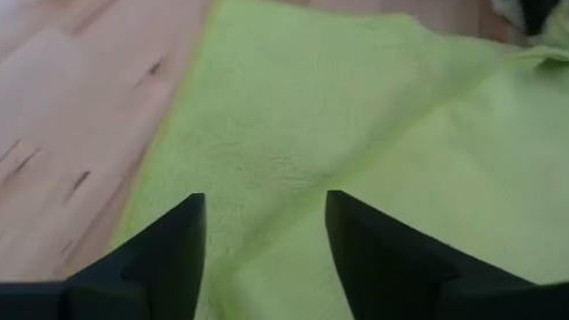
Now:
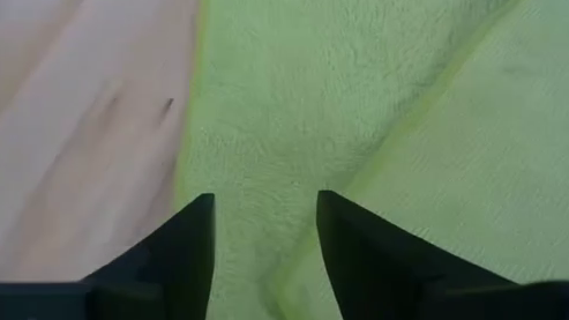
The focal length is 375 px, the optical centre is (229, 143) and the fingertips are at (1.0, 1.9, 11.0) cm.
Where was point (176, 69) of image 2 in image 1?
[97, 141]
